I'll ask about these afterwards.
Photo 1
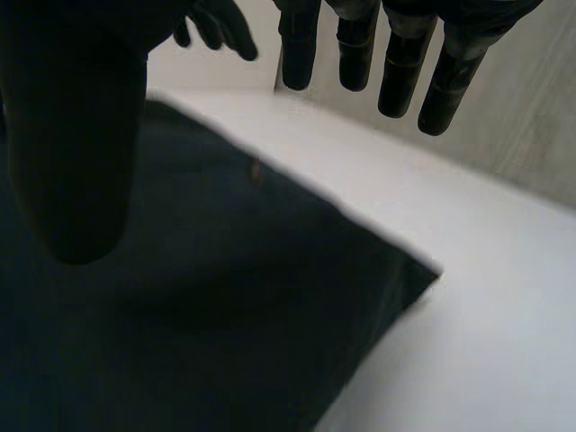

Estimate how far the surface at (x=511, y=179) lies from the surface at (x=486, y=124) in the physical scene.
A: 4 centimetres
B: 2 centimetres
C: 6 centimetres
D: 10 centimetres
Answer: D
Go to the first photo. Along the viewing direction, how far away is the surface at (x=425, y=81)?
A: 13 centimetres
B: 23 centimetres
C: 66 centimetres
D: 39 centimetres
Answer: C
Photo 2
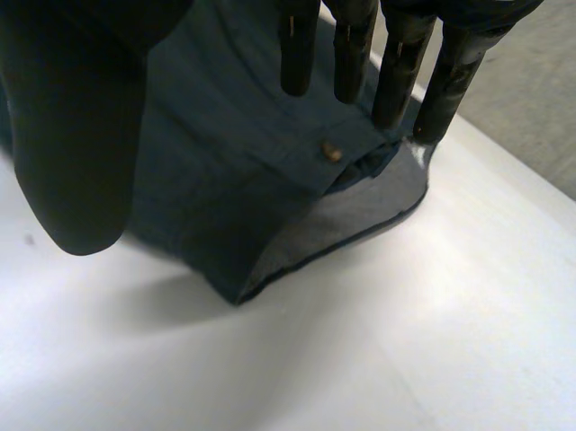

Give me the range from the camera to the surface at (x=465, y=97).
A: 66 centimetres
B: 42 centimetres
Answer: A
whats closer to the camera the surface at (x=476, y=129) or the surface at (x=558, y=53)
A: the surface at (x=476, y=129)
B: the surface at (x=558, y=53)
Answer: B
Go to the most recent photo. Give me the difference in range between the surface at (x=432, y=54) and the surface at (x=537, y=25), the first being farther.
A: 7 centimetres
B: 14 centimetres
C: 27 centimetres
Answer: B
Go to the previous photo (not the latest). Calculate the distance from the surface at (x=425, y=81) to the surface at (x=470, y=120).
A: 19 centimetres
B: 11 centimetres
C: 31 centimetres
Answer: B
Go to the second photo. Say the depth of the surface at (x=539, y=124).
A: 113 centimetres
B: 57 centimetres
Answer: B
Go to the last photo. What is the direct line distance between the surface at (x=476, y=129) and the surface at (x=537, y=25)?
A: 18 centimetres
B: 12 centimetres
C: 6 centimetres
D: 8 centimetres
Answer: A
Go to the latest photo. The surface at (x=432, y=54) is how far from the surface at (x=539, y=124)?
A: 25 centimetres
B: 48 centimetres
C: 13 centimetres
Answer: A
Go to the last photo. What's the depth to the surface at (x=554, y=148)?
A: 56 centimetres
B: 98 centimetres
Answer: A
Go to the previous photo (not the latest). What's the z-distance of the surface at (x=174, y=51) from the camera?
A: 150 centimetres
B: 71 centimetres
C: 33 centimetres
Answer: B
